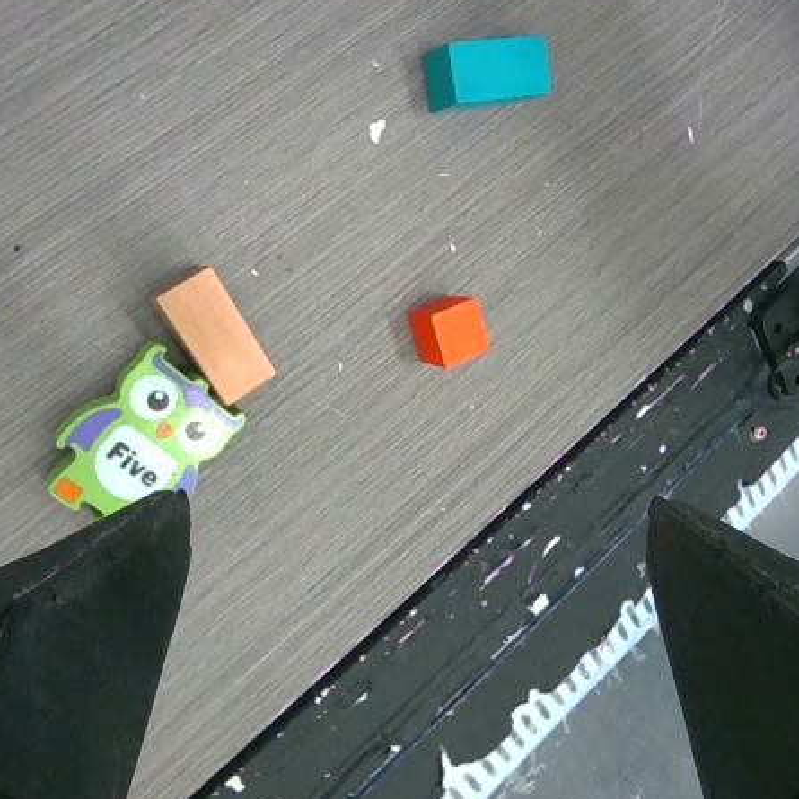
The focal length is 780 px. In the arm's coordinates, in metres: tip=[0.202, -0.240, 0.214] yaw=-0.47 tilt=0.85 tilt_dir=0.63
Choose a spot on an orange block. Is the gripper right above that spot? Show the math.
Orange block: at (449, 333)
Where the gripper would land: (212, 399)
Error right in the picture ≈ 0.103 m
Error up in the picture ≈ 0.024 m
Picture right, in the arm's axes = (cos(yaw), sin(yaw)) = (cos(-0.47), sin(-0.47)) = (0.892, -0.453)
Picture up, in the arm's axes = (-sin(yaw), cos(yaw)) = (0.453, 0.892)
Move = error right × picture right + error up × picture up = 0.103 × (0.892, -0.453) + 0.024 × (0.453, 0.892) = (0.103, -0.025) m
Target = tip + move = (0.202, -0.240) + (0.103, -0.025) = (0.305, -0.265) m
Length of the move = √(0.103² + (-0.025)²) = 0.106 m
Lined up (within 0.02 m)? 0.106 ≥ 0.02, so no
